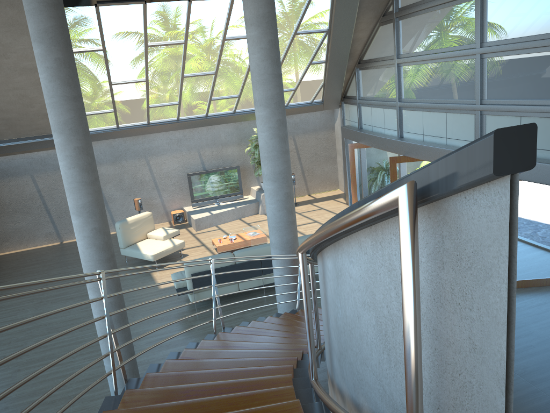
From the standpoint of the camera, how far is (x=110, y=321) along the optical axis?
9.62ft

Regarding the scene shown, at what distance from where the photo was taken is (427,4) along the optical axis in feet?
28.0

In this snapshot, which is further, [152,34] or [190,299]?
[152,34]

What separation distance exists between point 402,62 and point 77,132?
689 centimetres

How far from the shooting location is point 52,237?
43.6 feet

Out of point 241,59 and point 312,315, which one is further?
point 241,59

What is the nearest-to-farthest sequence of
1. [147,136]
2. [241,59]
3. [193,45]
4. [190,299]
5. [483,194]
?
[483,194]
[190,299]
[193,45]
[241,59]
[147,136]

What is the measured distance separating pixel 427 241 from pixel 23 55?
9.27 meters

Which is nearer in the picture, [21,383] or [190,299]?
[21,383]

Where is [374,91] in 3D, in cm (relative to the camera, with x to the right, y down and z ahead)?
(236, -275, 1137)

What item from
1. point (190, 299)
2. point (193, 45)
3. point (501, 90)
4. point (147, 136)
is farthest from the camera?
point (147, 136)

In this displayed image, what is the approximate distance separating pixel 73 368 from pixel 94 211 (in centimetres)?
300

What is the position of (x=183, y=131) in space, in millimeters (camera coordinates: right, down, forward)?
(-2659, -2175, 13830)

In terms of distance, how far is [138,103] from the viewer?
1119 cm

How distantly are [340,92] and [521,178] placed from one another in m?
7.16

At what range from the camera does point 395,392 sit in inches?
60.3

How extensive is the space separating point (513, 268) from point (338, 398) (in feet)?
5.33

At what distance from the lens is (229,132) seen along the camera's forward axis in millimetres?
14272

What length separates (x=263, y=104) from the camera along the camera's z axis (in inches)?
226

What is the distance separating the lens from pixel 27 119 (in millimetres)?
10696

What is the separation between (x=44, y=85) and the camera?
4.98 m

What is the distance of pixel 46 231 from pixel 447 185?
13.9 m

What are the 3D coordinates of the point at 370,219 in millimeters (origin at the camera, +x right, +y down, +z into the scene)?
(254, 34, 1270)
